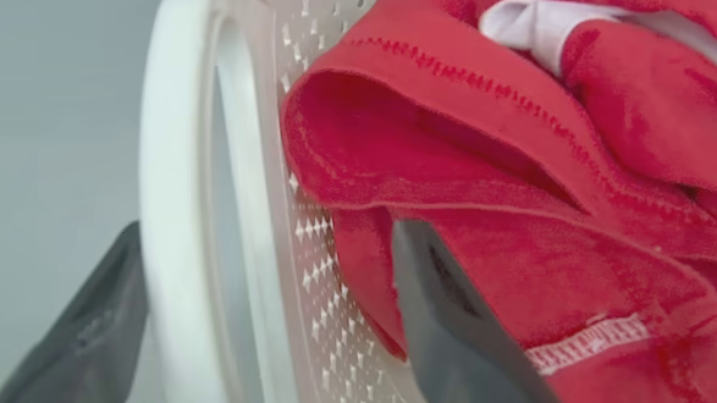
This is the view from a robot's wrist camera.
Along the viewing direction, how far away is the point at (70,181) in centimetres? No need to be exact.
26 cm.

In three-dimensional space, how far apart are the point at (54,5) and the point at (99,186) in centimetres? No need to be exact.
9 cm.

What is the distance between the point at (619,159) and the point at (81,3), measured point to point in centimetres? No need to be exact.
23 cm.

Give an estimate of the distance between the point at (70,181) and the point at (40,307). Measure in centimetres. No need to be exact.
6 cm.

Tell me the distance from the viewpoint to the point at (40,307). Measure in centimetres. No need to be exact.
26 cm.

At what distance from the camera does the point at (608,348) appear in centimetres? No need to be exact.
15 cm.

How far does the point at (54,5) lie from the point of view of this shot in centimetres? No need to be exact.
26 cm.

